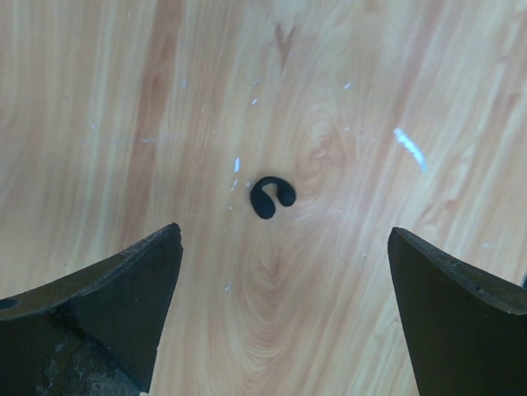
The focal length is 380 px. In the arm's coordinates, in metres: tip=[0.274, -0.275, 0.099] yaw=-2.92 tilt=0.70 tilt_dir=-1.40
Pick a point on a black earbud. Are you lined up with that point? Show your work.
Black earbud: pixel (261, 201)
Going straight down, the gripper lands at: (279, 194)
Offset right in the picture: about -0.010 m
Offset up in the picture: about -0.004 m
Picture right, in the arm's axes = (cos(yaw), sin(yaw)) = (cos(-2.92), sin(-2.92)) = (-0.976, -0.220)
Picture up, in the arm's axes = (-sin(yaw), cos(yaw)) = (0.220, -0.976)
Move = offset right * picture right + offset up * picture up = -0.010 * (-0.976, -0.220) + (-0.004) * (0.220, -0.976) = (0.009, 0.006) m
Target = tip + move = (0.274, -0.275) + (0.009, 0.006) = (0.283, -0.269) m
Length of the move = sqrt(0.009^2 + 0.006^2) = 0.011 m
Lined up (within 0.02 m)? 0.011 < 0.02, so yes
